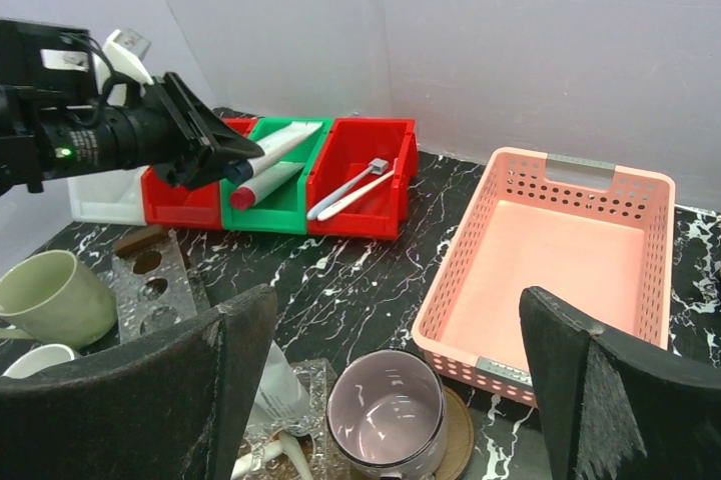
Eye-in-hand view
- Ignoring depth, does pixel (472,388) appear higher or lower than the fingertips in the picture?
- lower
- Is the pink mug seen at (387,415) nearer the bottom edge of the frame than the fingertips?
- yes
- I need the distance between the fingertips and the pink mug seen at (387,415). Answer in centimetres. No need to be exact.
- 27 cm
